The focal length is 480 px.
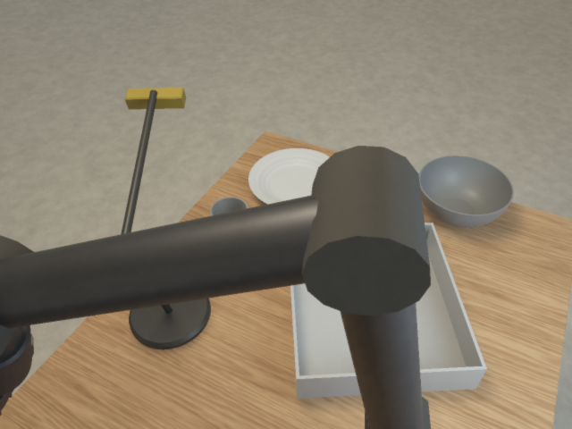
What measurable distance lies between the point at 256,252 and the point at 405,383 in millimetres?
184

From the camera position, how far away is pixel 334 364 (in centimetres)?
75.8

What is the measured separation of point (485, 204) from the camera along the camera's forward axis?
0.99 m

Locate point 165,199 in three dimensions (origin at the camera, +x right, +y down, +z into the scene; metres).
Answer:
(-0.564, -0.069, 2.232)

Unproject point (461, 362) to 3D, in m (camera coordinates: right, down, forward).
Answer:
(0.279, 0.235, 0.755)

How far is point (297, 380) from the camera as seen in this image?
0.68 meters

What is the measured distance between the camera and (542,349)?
0.77 m

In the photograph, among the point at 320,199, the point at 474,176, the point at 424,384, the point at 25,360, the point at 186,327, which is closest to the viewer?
the point at 320,199

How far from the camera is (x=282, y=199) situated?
103.5 cm

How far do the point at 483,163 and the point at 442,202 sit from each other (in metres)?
0.12

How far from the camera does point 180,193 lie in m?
2.26

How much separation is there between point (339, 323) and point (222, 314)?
0.20 meters

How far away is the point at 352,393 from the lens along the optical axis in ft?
2.36

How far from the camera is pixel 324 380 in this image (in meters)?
0.69

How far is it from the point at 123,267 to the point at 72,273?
0.135 feet

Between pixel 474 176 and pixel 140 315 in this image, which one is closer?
pixel 140 315

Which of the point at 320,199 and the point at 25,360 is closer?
the point at 320,199

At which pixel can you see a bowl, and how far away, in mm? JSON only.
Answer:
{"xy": [464, 190], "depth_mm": 1028}

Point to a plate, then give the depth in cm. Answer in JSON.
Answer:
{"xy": [285, 174], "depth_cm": 109.5}
